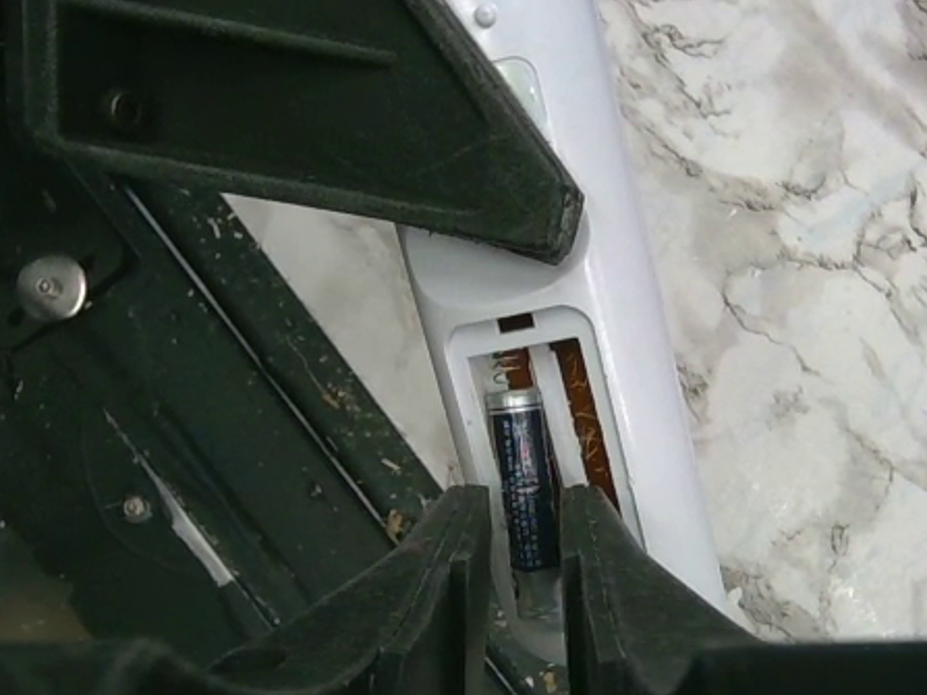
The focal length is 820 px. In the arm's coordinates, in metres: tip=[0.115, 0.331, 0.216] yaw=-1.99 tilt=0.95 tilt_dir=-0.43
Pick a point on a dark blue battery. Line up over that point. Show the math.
Dark blue battery: at (515, 407)
Going straight down, the gripper lands at: (525, 504)
Error right in the picture ≈ -0.002 m
Error up in the picture ≈ 0.017 m
Picture right, in the arm's axes = (cos(yaw), sin(yaw)) = (cos(-1.99), sin(-1.99)) = (-0.407, -0.913)
Picture up, in the arm's axes = (-sin(yaw), cos(yaw)) = (0.913, -0.407)
Move = error right × picture right + error up × picture up = -0.002 × (-0.407, -0.913) + 0.017 × (0.913, -0.407) = (0.016, -0.005) m
Goal = tip + move = (0.115, 0.331) + (0.016, -0.005) = (0.131, 0.326) m
Distance to move = √(0.016² + (-0.005)²) = 0.017 m
Lined up before the move (within 0.02 m)? 0.017 < 0.02, so yes
